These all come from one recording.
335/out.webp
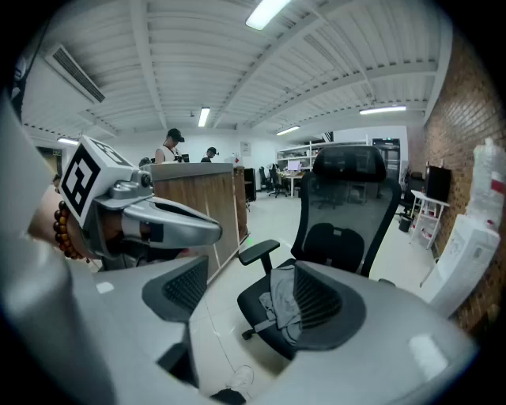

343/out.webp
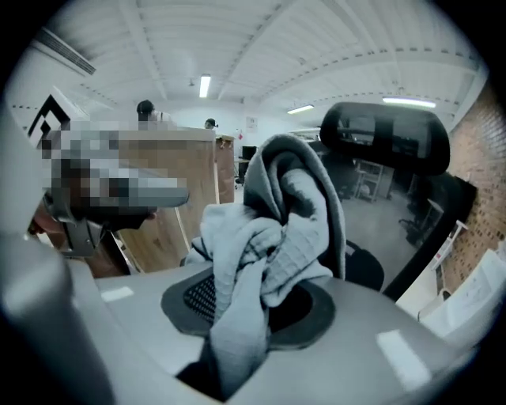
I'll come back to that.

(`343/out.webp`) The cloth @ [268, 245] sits 7.5 cm from the camera.
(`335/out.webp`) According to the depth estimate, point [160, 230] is 7.3 cm from the camera.
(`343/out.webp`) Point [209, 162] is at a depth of 73.3 cm.
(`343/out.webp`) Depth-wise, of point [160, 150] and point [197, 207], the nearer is point [160, 150].
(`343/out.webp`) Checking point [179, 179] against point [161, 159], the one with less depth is point [161, 159].
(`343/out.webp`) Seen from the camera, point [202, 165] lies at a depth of 69.3 cm.
